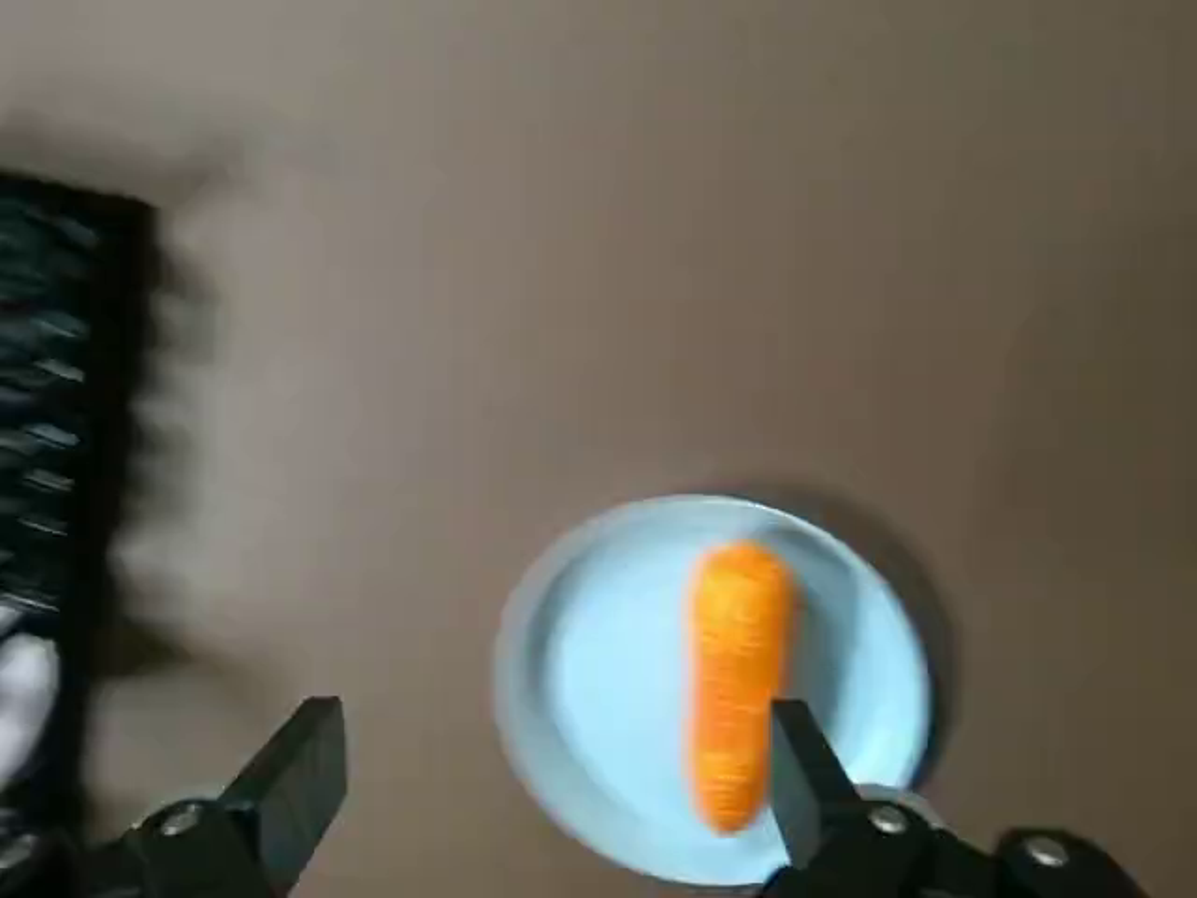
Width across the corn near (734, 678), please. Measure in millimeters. 38 millimeters wide.
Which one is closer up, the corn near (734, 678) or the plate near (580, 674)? Pretty sure it's the corn.
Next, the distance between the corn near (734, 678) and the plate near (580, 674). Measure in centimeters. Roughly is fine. About 8 centimeters.
